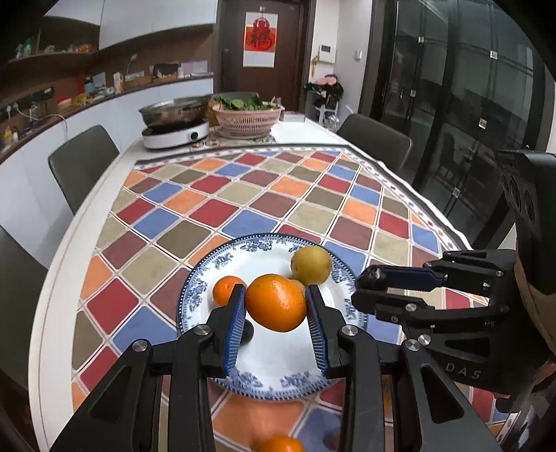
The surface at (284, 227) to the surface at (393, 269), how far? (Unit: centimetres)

around 21.9 centimetres

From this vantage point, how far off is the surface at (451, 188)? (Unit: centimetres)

around 101.3 centimetres

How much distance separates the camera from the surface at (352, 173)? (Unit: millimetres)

around 530 millimetres

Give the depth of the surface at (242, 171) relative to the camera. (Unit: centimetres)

around 48.3 centimetres

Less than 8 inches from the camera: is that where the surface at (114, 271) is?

nope

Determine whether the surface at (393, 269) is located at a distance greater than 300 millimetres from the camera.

nope

